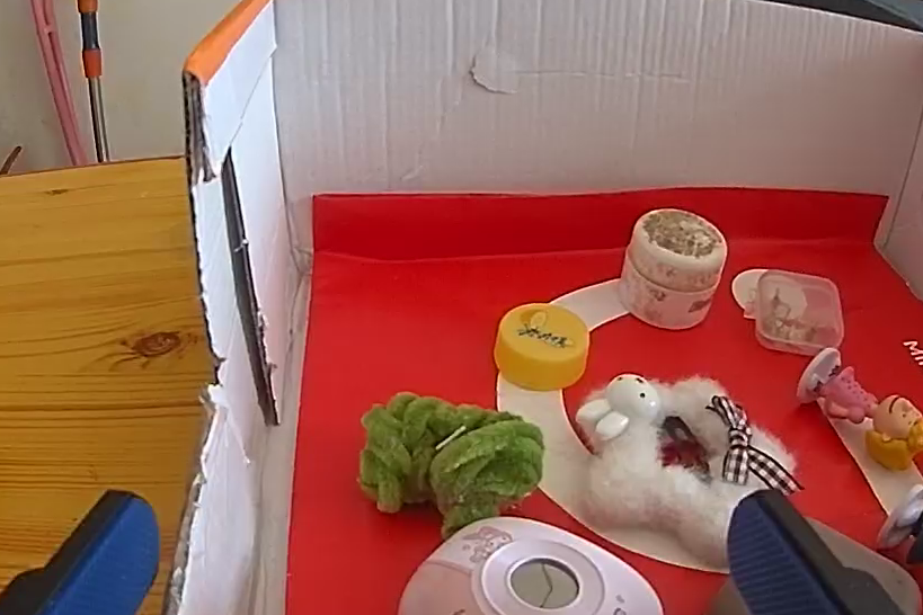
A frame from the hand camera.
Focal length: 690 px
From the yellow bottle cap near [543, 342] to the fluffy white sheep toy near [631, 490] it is 6.0 centimeters.
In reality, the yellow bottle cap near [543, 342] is 2.9 centimeters wide.
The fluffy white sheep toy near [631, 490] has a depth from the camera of 16.4 centimeters.
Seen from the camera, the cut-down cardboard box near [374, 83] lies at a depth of 23.3 centimeters.
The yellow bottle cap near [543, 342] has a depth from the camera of 21.0 centimeters.
